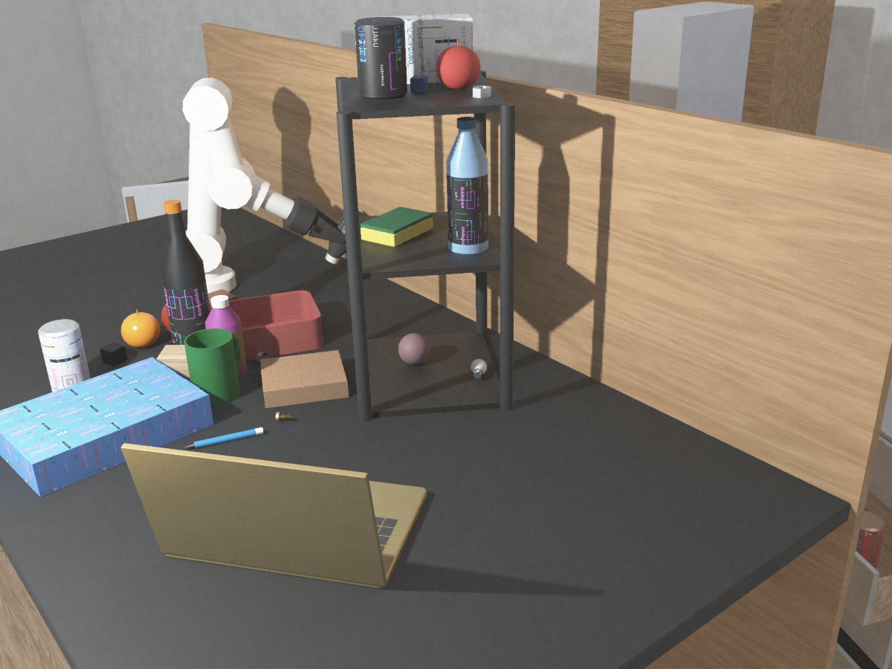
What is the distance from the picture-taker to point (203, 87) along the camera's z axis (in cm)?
181.6

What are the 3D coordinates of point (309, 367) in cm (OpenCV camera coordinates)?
(-23.9, 5.8, 161.6)

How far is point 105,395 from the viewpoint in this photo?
1.49m

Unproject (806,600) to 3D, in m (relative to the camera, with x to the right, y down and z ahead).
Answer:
(0.542, 0.399, 1.387)

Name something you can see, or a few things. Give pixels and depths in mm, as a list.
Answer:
- ball (414, 348): 1630 mm
- nut (482, 91): 1366 mm

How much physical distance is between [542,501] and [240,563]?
1.376 feet

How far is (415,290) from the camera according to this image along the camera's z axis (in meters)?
2.00

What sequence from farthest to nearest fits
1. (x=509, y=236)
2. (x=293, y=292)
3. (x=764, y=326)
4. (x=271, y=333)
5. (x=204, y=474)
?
1. (x=293, y=292)
2. (x=271, y=333)
3. (x=509, y=236)
4. (x=764, y=326)
5. (x=204, y=474)

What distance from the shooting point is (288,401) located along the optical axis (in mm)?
1559

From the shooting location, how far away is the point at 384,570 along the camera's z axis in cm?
115.6

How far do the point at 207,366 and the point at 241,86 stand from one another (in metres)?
1.09

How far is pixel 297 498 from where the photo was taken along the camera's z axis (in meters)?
1.07

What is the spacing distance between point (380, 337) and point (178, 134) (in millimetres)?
3227

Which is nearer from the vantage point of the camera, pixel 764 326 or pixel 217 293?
pixel 764 326

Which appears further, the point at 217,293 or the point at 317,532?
the point at 217,293

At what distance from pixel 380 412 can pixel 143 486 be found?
0.47 meters

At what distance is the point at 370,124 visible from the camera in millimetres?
1948

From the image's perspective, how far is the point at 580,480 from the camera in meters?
1.34
